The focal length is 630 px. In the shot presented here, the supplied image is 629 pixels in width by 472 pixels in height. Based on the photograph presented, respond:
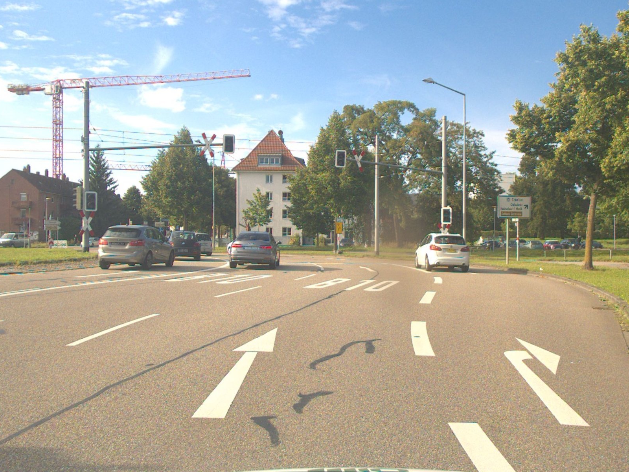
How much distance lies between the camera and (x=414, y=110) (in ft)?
198

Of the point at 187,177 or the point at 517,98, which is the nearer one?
the point at 517,98

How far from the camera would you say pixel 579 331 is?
1020 centimetres

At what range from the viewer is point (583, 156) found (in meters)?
25.2

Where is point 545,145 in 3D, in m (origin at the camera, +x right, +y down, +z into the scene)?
(9.73, -3.61, 26.50)

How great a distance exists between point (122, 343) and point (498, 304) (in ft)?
27.9

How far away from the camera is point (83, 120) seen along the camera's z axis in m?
33.2

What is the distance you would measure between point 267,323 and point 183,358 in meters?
2.76

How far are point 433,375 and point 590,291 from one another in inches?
481

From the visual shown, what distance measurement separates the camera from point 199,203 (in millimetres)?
63562

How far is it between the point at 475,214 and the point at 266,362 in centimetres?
6014

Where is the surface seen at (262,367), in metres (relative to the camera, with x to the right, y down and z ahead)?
(-0.58, 1.39, 7.11)

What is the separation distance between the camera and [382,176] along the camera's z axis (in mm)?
56037

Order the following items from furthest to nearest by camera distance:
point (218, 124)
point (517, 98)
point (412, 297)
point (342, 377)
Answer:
point (218, 124), point (517, 98), point (412, 297), point (342, 377)

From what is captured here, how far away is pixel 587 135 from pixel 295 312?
1781 cm

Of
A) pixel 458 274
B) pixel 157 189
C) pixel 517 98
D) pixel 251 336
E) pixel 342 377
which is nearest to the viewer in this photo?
pixel 342 377

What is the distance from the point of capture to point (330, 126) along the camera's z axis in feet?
176

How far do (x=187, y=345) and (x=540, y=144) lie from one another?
22002 mm

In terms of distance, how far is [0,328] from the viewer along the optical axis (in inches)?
380

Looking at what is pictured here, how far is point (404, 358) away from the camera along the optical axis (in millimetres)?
7819

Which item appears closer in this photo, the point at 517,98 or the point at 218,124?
the point at 517,98

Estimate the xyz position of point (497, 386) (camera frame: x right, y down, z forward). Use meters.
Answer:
(1.89, 1.48, 6.51)

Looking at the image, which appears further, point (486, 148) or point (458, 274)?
point (486, 148)
